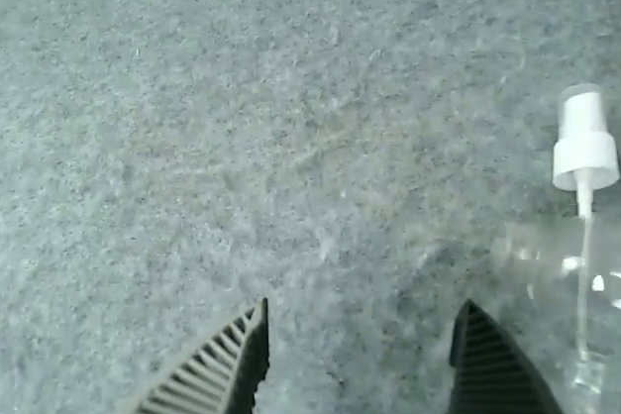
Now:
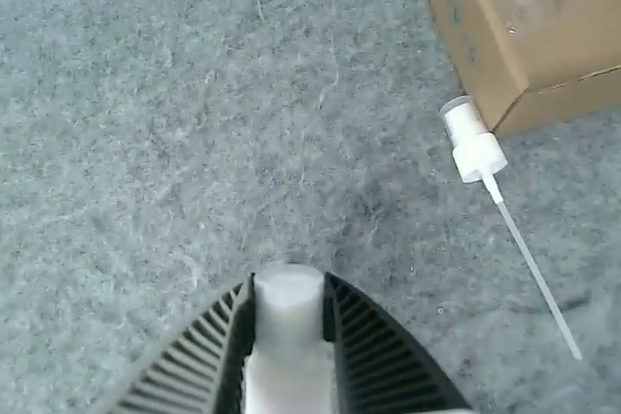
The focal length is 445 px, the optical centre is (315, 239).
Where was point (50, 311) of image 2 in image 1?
[158, 261]
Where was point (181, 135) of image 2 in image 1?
[335, 105]
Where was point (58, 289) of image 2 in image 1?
[173, 241]
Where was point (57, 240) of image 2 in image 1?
[185, 193]
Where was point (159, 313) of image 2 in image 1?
[274, 284]
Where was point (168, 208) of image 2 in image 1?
[307, 175]
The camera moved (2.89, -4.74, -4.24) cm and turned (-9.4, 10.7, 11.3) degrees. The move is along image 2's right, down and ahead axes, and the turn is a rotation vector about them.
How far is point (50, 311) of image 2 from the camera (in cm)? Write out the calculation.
In image 1: (158, 261)
Lens distortion: small
Corrected for the turn = (158, 261) rotated by (9.4, -10.7, -11.3) degrees = (58, 229)
Parallax in y = 229 − 311 = -82 px
Pixels from centre = 229 − 239 = -10 px
Depth = (focal length × move down − pixels from centre × move ahead) / parallax = (445 × (-4.74) − (-10) × (-4.24)) / (-82) = (-2109.3 − 42.4) / (-82) = -2151.7 / (-82) = 26.2 cm
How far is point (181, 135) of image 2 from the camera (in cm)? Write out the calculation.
In image 1: (335, 105)
Lens distortion: small
Corrected for the turn = (335, 105) rotated by (9.4, -10.7, -11.3) degrees = (214, 25)
Parallax in y = 25 − 135 = -110 px
Pixels from centre = 25 − 239 = -214 px
Depth = (focal length × move down − pixels from centre × move ahead) / parallax = (445 × (-4.74) − (-214) × (-4.24)) / (-110) = (-2109.3 − 907.36) / (-110) = -3016.66 / (-110) = 27.4 cm
